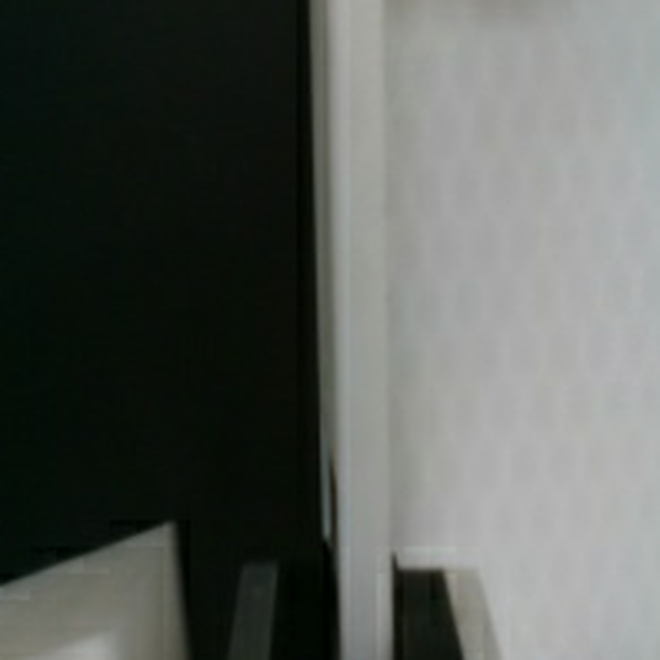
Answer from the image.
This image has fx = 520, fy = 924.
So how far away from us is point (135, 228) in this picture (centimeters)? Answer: Around 11.2 centimeters.
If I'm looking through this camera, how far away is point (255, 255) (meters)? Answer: 0.112 meters from the camera.
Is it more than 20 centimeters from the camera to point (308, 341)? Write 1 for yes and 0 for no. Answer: 0
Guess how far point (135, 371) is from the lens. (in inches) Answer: Point (135, 371) sits about 4.5 inches away.
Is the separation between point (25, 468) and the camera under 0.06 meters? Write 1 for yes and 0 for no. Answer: 0
